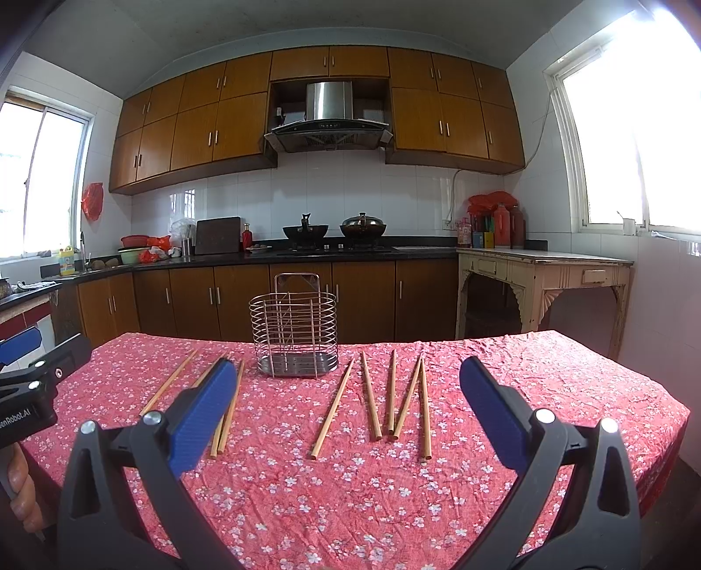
In this image, the depth of point (386, 62) is roughly 1.49 metres.
The distance of the cream side table at (543, 280) from point (330, 200) is about 1.62 metres.
Of point (402, 459) and the cream side table at (543, 280), the one farther from the camera is the cream side table at (543, 280).
From the lens, point (330, 200) is about 2.01 metres away.
Straight-line distance, point (253, 360) to point (402, 459): 0.35 metres.
